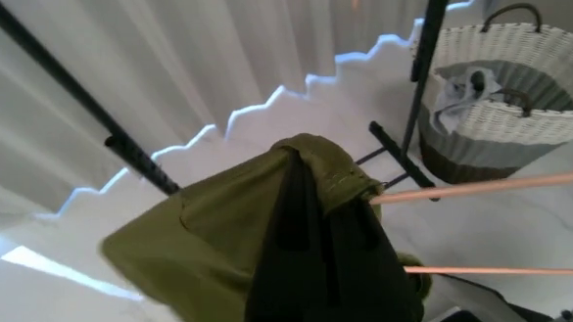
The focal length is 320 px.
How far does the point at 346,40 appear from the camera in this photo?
1.48 m

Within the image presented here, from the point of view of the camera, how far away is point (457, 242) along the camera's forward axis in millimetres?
1070

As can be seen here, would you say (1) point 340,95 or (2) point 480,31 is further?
(1) point 340,95

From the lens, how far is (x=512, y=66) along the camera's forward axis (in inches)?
39.81

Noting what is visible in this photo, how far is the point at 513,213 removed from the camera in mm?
1084

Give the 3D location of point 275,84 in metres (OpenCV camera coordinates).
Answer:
(-0.048, -0.357, 1.482)

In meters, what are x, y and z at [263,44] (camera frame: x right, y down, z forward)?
(-0.089, -0.472, 1.283)

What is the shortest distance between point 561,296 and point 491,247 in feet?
0.71

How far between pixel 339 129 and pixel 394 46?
1.849ft

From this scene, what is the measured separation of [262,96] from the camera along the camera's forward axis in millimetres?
1476

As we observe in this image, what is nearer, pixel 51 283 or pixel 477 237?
pixel 477 237

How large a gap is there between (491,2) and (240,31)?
1.28 m

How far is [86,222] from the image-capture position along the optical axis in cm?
133.9

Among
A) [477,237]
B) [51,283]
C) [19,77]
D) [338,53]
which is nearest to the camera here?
[19,77]

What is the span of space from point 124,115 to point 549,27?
1.42 metres

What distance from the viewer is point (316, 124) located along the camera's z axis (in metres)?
1.42

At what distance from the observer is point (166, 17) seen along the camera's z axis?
3.313ft

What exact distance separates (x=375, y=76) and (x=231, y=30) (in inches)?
28.18

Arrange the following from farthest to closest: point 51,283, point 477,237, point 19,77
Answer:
point 51,283 > point 477,237 > point 19,77

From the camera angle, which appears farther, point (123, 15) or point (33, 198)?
point (33, 198)

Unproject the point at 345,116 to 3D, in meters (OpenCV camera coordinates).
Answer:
(0.263, -0.196, 1.413)

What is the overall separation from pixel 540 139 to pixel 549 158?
1.389 ft

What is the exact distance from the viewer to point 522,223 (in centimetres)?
106.6
